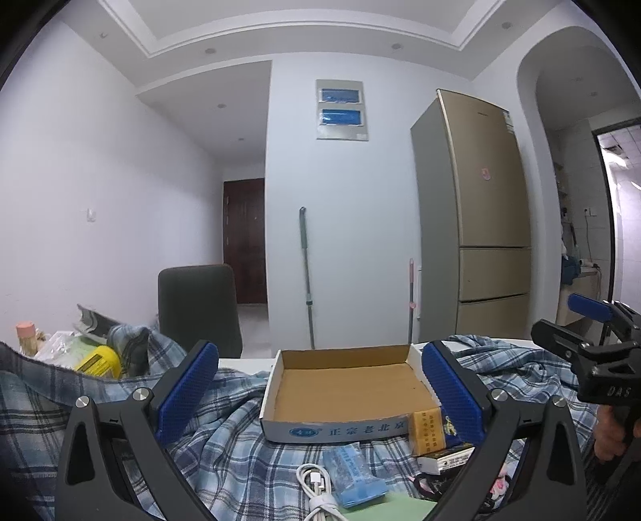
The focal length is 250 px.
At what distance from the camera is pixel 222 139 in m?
2.858

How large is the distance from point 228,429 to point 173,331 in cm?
89.0

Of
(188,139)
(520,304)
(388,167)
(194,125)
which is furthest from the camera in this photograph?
(188,139)

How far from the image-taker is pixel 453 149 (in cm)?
93.7

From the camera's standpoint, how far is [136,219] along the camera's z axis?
1.730 meters

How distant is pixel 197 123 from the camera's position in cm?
227.0

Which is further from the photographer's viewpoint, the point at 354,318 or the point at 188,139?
the point at 188,139

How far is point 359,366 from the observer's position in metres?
0.422

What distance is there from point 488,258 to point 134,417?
1274mm

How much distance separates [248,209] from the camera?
404.0 cm

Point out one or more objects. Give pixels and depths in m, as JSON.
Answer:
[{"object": "plaid cloth", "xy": [236, 449], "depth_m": 0.218}]

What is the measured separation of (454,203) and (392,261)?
1.892ft

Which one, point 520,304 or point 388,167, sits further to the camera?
point 388,167

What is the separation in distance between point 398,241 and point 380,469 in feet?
4.622

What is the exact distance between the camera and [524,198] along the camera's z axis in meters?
0.956

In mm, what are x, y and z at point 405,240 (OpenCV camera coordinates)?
(533, -187, 1477)

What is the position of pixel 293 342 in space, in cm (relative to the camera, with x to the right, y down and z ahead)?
(-17.2, 45.6, 150.2)

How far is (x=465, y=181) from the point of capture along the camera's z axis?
950 mm
